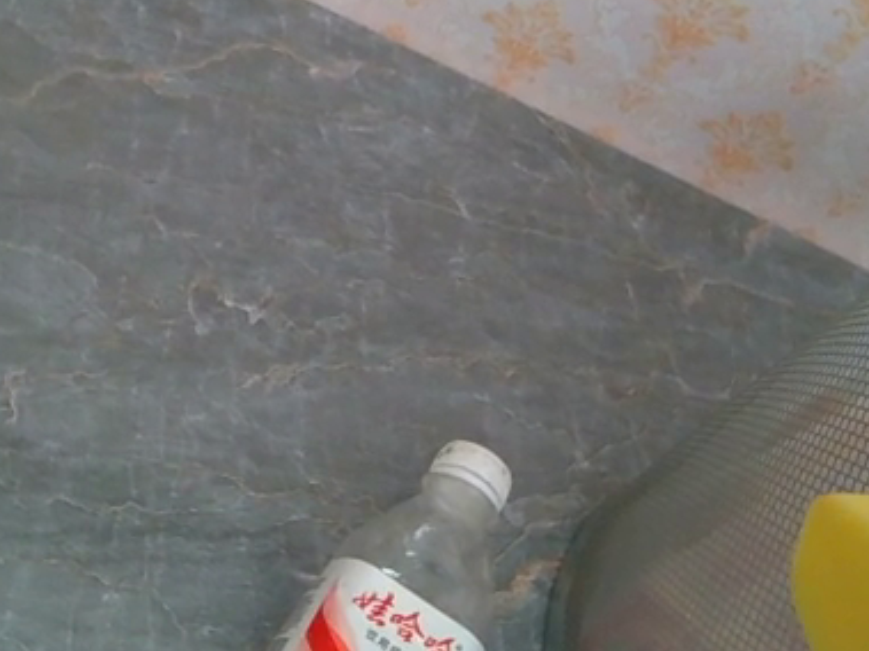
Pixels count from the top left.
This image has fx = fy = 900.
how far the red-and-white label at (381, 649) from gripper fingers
The red-and-white label at (381, 649) is 22.3 cm away.
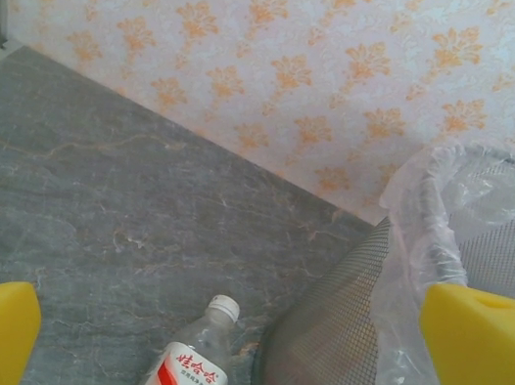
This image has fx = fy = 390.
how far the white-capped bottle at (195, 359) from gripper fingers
The white-capped bottle at (195, 359) is 27.1 cm away.
